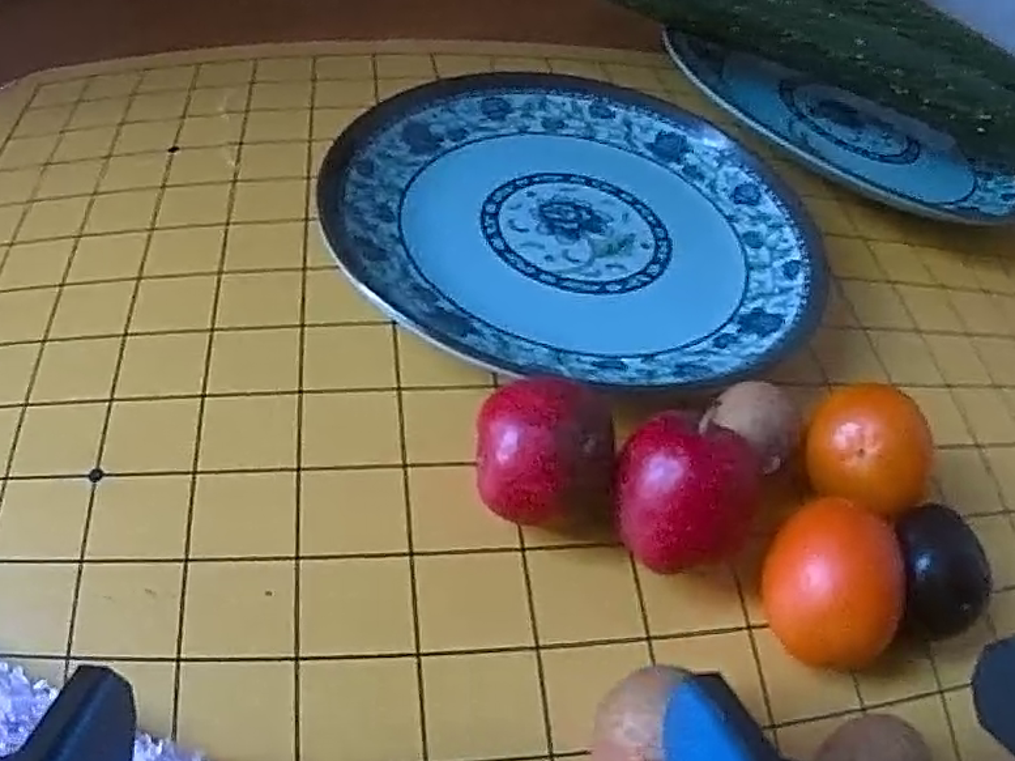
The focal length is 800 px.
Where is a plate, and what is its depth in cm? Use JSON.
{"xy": [546, 222], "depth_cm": 22.3}
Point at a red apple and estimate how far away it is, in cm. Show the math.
Pixel: (685, 476)
Opposite edges: (687, 412), (687, 568)
Span in pixels = 568 - 412 = 156 px
Physical span ~ 3.0 cm
Depth = focal length * physical span / span in pixels = 800 * 3.0 / 156 = 15.4 cm
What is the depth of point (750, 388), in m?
0.166
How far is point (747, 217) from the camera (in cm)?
22.6
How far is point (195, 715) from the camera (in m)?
0.144
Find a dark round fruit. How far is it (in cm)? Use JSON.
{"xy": [946, 560], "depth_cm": 13.8}
